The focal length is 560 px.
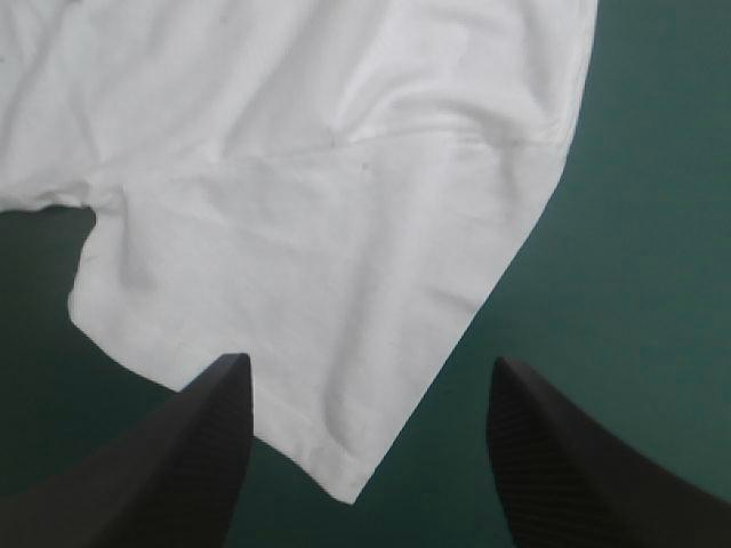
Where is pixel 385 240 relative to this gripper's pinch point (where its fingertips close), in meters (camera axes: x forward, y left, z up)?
(0.147, -0.009, 0.036)

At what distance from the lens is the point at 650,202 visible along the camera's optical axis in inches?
10.33

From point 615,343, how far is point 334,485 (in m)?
0.14

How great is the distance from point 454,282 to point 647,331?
3.51 inches

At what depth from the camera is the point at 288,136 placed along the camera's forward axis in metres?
0.28

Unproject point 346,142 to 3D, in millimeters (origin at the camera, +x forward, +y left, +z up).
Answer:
(273, 8, 51)

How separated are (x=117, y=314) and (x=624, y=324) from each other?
0.24 metres

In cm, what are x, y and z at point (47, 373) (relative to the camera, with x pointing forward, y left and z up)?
(28.6, 15.9, -6.3)

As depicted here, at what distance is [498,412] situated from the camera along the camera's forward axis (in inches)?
4.46

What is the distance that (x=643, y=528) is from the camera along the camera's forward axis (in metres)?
0.06

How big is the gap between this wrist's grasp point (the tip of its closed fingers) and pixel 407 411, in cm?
14.9

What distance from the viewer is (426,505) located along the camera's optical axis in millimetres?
266

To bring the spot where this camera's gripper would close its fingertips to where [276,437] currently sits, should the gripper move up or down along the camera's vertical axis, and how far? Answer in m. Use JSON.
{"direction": "down", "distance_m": 0.059}

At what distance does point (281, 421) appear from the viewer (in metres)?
0.27

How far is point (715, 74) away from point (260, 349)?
0.25 metres

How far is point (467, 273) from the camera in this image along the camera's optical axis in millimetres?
268

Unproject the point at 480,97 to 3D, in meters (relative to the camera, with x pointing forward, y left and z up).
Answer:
(0.269, -0.055, 0.071)

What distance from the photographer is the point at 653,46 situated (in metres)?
0.27

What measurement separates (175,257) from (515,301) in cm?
16.8

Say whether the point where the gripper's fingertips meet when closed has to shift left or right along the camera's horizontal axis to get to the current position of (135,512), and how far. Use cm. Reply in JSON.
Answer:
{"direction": "left", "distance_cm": 2.8}

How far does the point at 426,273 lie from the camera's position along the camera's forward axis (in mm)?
268
